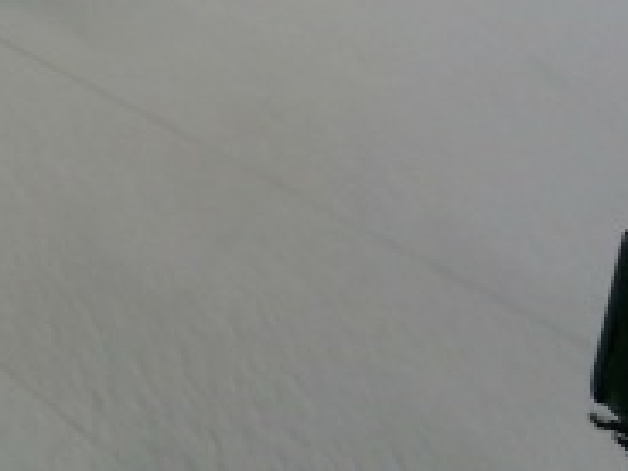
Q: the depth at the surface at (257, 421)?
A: 19 cm.
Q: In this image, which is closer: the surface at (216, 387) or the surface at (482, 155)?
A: The surface at (216, 387), by the look of it.
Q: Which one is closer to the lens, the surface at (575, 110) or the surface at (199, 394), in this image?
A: the surface at (199, 394)
